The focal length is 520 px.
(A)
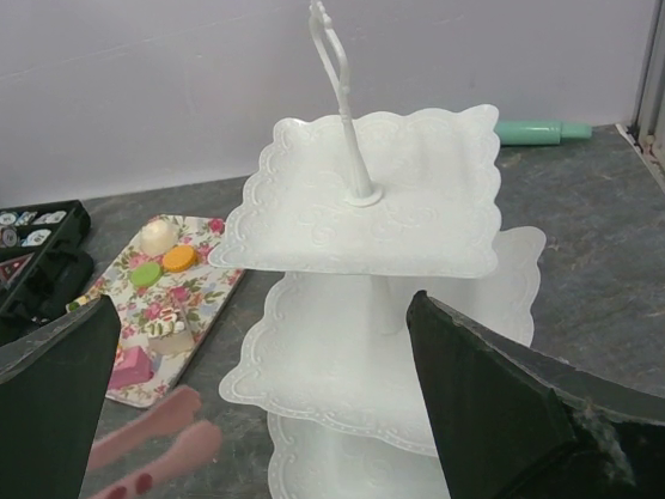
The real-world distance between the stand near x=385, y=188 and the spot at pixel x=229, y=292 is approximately 36.5 centimeters.
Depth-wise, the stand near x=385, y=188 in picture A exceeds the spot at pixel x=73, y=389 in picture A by 20.8 centimeters.
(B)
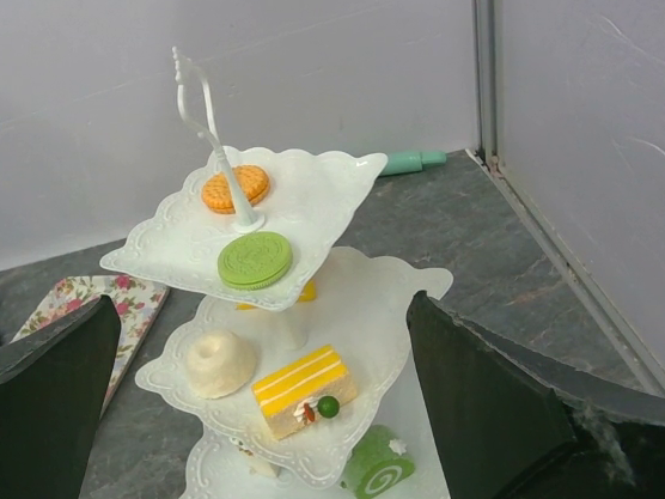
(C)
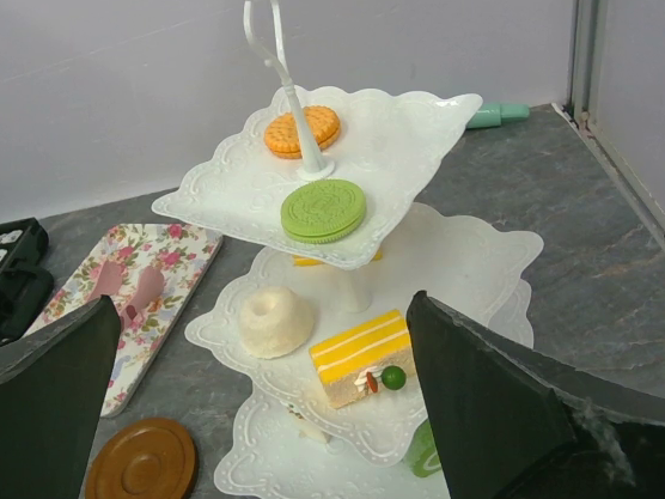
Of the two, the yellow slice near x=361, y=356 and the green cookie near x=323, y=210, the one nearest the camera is the green cookie.
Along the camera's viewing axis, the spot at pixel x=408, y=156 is 29.5 centimeters out.
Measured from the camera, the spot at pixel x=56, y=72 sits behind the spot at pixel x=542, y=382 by 63.9 centimeters.
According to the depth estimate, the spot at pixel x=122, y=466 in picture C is 46.5 centimeters from the camera.
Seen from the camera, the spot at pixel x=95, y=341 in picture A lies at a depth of 12.0 centimeters.
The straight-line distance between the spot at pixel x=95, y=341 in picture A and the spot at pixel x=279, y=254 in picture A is 16.6 centimeters.
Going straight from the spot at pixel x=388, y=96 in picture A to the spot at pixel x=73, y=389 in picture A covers 71.0 centimeters.
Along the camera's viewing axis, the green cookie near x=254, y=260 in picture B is 29.8 centimeters out.
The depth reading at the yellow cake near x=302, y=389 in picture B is 34.5 centimeters.
